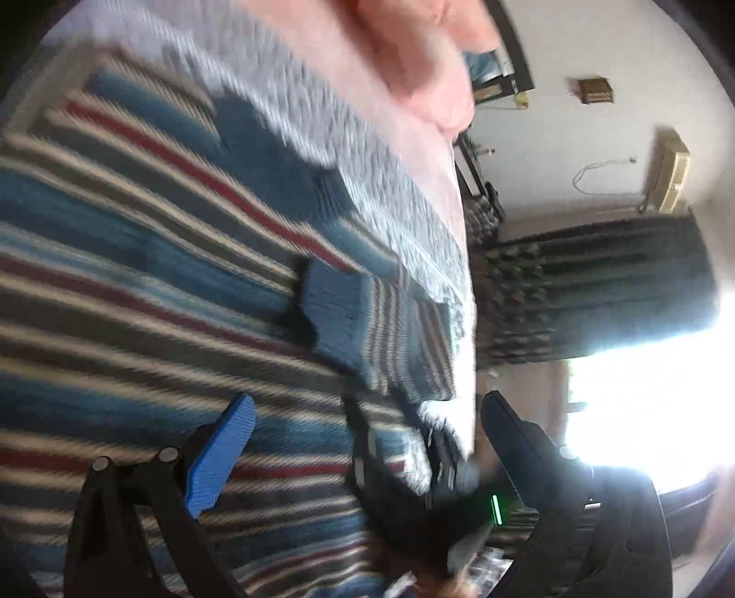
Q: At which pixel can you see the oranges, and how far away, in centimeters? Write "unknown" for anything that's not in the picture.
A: unknown
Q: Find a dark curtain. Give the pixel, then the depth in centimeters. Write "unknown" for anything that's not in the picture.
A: (x=597, y=285), 184 centimetres
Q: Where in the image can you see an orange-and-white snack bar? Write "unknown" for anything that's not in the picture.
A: unknown
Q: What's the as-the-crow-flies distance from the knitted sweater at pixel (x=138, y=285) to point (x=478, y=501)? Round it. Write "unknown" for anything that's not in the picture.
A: 24 centimetres.
